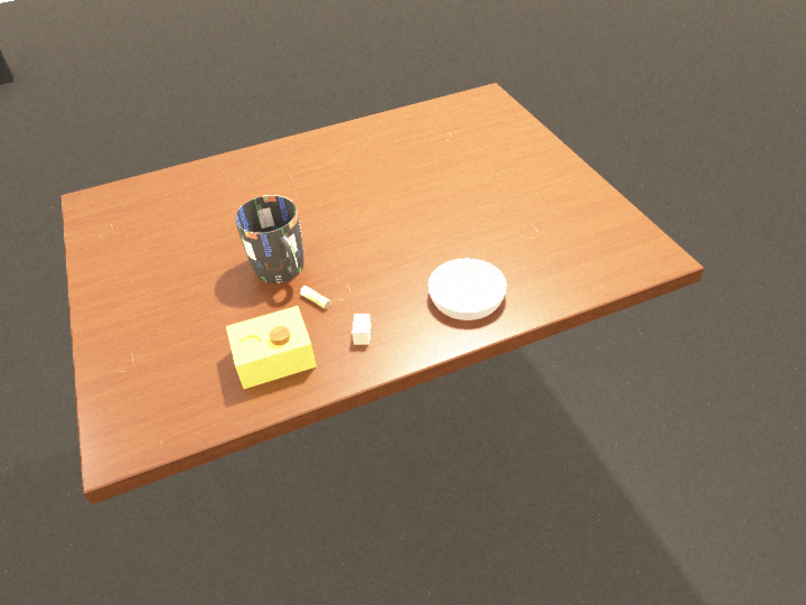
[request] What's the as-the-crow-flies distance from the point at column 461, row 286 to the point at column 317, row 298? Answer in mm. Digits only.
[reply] 210
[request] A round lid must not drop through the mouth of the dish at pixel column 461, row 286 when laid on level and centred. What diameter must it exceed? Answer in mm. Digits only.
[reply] 106
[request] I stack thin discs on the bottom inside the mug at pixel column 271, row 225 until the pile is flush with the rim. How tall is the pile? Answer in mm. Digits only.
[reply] 95
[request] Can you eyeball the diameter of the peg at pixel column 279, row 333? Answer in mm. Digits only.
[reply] 26
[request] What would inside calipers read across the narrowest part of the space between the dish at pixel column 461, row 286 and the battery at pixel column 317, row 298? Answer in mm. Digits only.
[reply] 141
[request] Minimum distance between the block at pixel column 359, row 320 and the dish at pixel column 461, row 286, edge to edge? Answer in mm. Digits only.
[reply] 91
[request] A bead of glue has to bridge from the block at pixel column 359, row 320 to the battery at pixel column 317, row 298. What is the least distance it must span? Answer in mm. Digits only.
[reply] 55
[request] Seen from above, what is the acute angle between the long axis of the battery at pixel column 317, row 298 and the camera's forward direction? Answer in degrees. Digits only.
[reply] 47
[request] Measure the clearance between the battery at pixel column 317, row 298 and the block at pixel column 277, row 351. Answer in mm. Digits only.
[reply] 42
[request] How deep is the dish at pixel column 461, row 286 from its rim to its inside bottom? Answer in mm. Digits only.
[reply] 21
